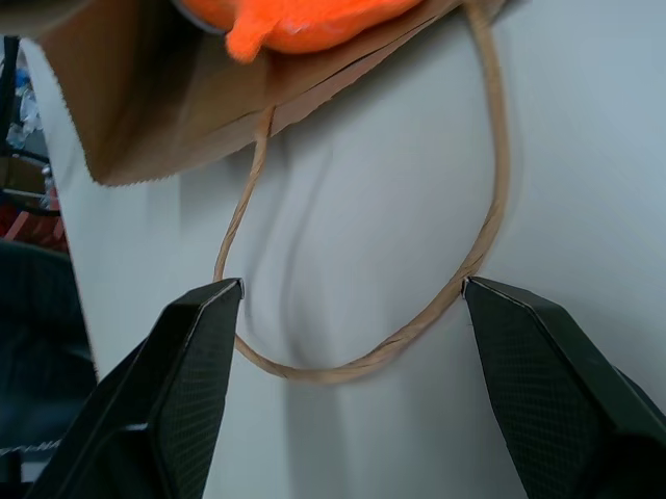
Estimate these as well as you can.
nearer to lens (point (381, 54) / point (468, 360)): point (468, 360)
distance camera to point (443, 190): 11.0 cm
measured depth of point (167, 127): 16.5 cm
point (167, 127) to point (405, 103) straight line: 9.7 cm
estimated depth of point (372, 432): 10.7 cm
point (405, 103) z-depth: 12.6 cm
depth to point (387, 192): 12.4 cm
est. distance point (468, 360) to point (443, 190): 4.4 cm
